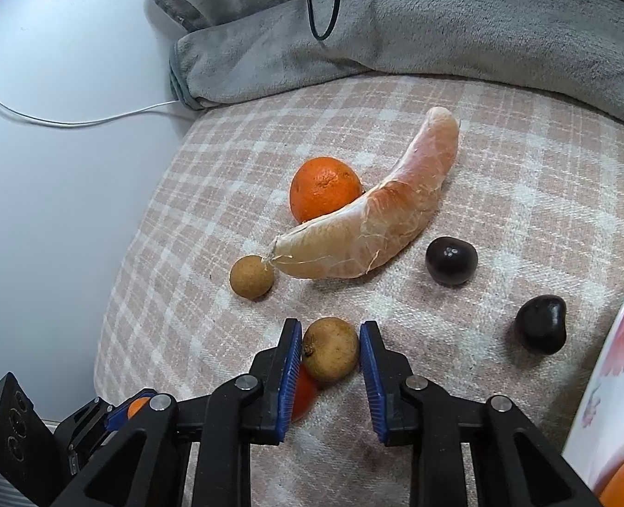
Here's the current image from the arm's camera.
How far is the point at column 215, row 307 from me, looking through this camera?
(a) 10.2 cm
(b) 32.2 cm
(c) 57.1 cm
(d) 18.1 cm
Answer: d
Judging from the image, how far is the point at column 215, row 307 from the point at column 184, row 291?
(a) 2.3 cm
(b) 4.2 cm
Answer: b
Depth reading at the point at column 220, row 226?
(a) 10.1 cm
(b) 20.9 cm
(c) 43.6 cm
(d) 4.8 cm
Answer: b
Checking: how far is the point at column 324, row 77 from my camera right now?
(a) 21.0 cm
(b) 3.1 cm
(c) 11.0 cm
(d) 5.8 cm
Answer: a
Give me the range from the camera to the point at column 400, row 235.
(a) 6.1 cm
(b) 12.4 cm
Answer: b
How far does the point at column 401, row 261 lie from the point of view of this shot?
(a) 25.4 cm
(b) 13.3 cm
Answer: b
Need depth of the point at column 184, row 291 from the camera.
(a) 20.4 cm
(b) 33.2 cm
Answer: a
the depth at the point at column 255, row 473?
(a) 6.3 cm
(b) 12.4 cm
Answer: b
